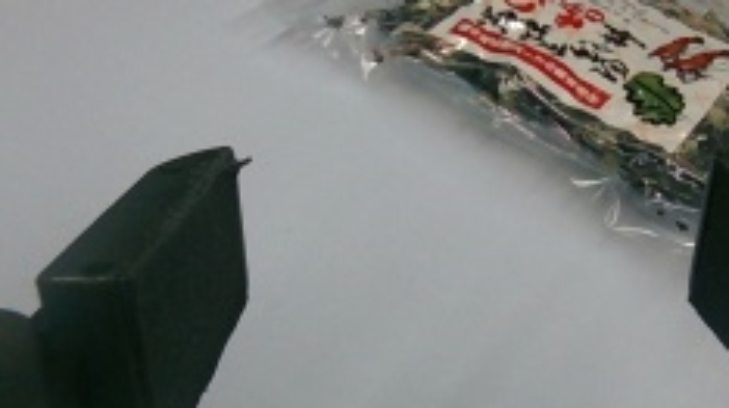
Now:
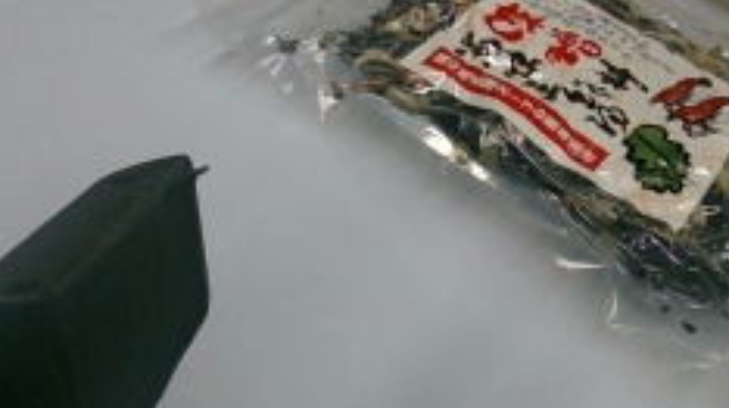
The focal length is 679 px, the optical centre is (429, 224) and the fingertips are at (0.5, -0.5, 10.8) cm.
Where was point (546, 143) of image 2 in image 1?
[556, 89]
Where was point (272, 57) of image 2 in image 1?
[323, 31]
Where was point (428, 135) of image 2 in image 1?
[456, 87]
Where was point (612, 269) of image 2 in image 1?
[615, 183]
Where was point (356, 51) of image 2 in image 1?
[392, 25]
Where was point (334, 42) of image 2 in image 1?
[374, 18]
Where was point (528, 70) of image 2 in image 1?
[539, 33]
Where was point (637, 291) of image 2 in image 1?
[636, 198]
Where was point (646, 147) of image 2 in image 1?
[644, 90]
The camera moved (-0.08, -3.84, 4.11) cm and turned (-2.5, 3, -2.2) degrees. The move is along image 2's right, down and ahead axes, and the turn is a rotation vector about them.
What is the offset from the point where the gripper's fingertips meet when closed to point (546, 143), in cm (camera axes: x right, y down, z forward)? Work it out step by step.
In image 1: (556, 89)
Lens distortion: small
Corrected for the turn = (556, 89) rotated by (2.5, -3, 2.2) degrees = (526, 64)
Shift in y = 64 − 143 = -79 px
Pixels from centre = 64 − 224 = -160 px
Depth = (focal length × move down − pixels from centre × move ahead) / shift = (679 × (-3.84) − (-160) × 4.11) / (-79) = (-2607.36 − (-657.6)) / (-79) = -1949.76 / (-79) = 24.7 cm
Right of the camera = (x − centre x) × depth / focal length = (546 − 429) × 24.7 / 679 = 4.3 cm
Down from the camera = (y − centre y) × depth / focal length = (143 − 224) × 24.7 / 679 = -2.9 cm
From the fingertips = (right, down, depth) − fingertips = (4.3, -2.9, 24.7) − (0.5, -0.5, 10.8) = (3.8, -2.4, 13.9) cm
Between the fingers? no
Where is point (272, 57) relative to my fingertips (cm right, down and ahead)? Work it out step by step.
In image 1: (323, 31)
Lens distortion: small
Corrected for the turn = (323, 31) rotated by (2.5, -3, 2.2) degrees = (293, -8)
Shift in y = -8 − 57 = -65 px
Pixels from centre = -8 − 224 = -232 px
Depth = (focal length × move down − pixels from centre × move ahead) / shift = (679 × (-3.84) − (-232) × 4.11) / (-65) = (-2607.36 − (-953.52)) / (-65) = -1653.84 / (-65) = 25.4 cm
Right of the camera = (x − centre x) × depth / focal length = (272 − 429) × 25.4 / 679 = -5.9 cm
Down from the camera = (y − centre y) × depth / focal length = (57 − 224) × 25.4 / 679 = -6.2 cm
From the fingertips = (right, down, depth) − fingertips = (-5.9, -6.2, 25.4) − (0.5, -0.5, 10.8) = (-6.4, -5.7, 14.6) cm
Between the fingers? no
